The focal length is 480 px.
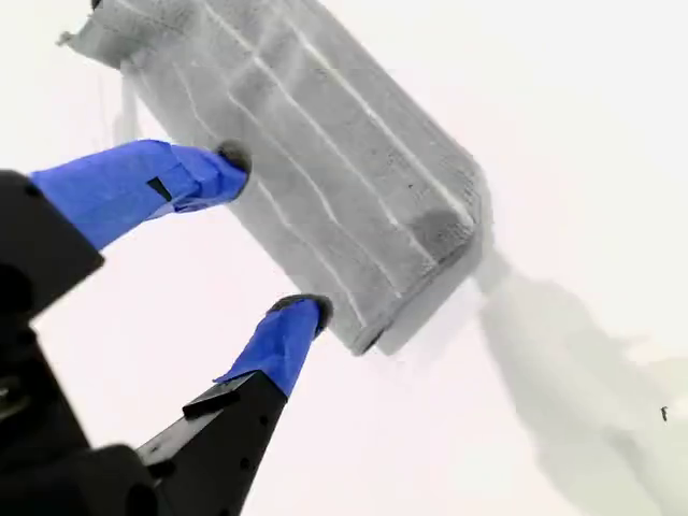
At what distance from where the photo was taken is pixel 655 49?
16.0 centimetres
